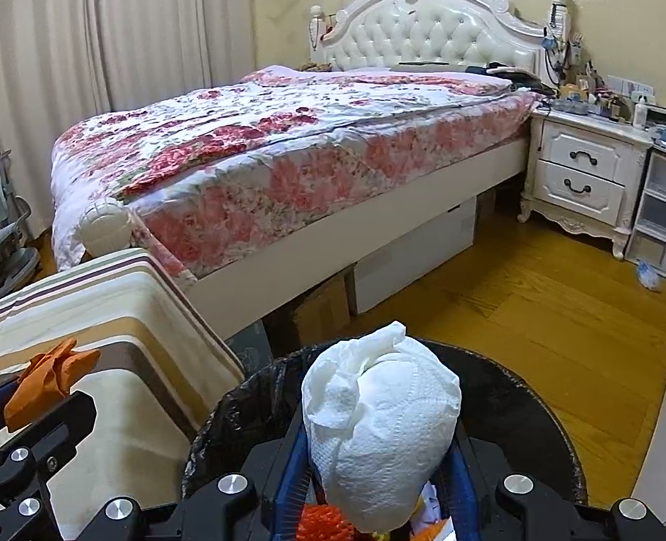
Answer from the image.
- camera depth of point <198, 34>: 252.6 centimeters
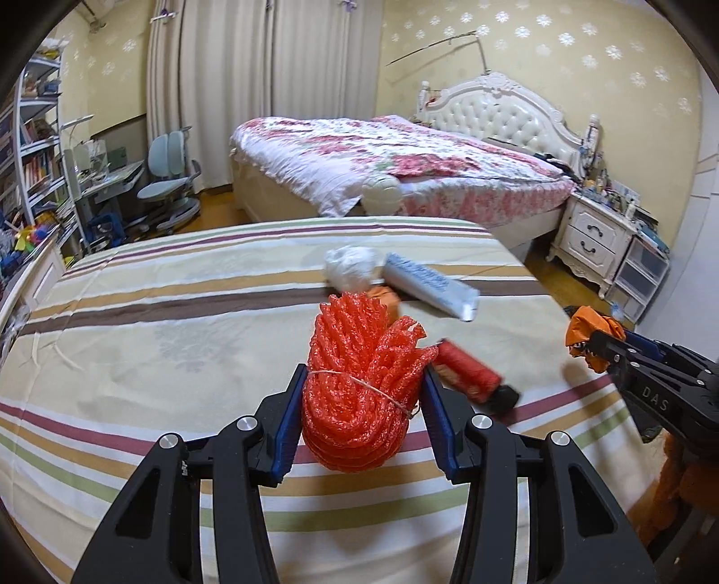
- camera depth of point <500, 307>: 25.3 centimeters
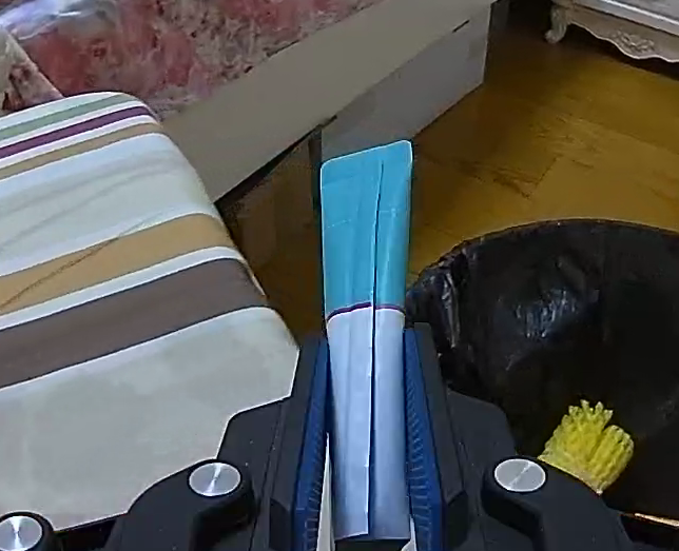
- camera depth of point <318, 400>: 10.4 centimeters
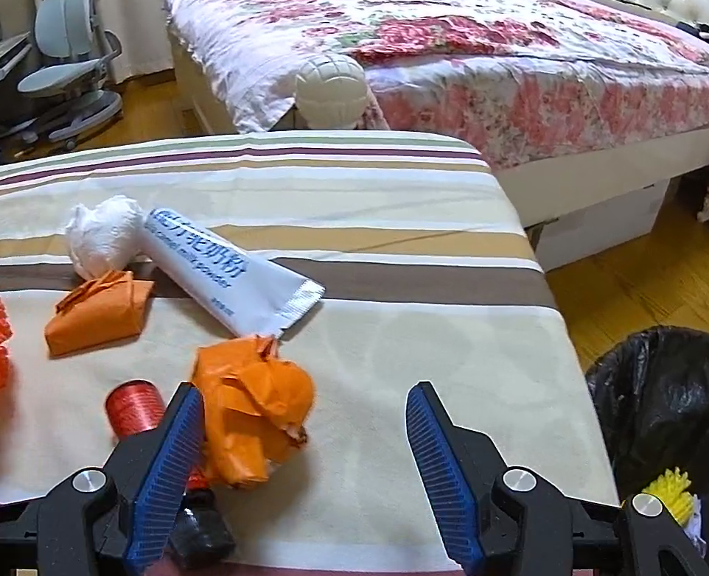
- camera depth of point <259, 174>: 30.5 centimeters
